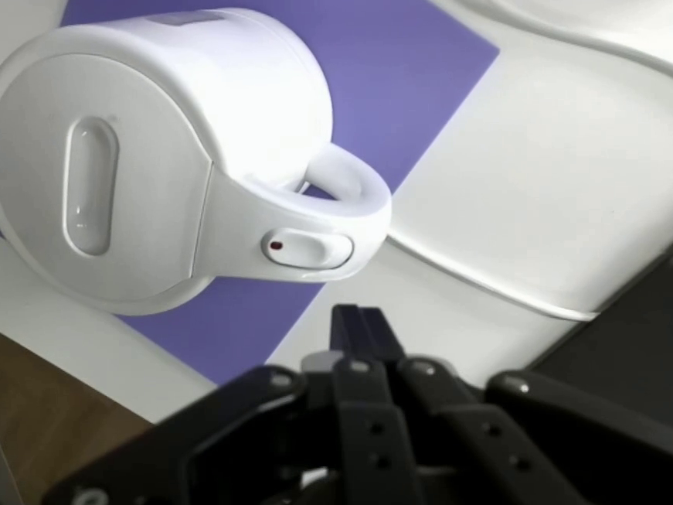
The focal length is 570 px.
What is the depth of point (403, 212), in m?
0.381
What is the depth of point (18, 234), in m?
0.258
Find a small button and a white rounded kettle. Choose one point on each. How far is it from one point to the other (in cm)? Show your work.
Small button: pixel (305, 249), depth ≈ 22.6 cm
White rounded kettle: pixel (148, 162), depth ≈ 22.0 cm
Gap across the image ≈ 7.0 cm
Depth gap = 22.6 - 22.0 = 0.6 cm
Straight-line distance = sqrt(gap across the image^2 + depth gap^2) = sqrt(7.0^2 + 0.6^2) = 7.0 cm
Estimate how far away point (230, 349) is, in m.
0.468
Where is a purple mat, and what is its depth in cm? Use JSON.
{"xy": [426, 93], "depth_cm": 34.8}
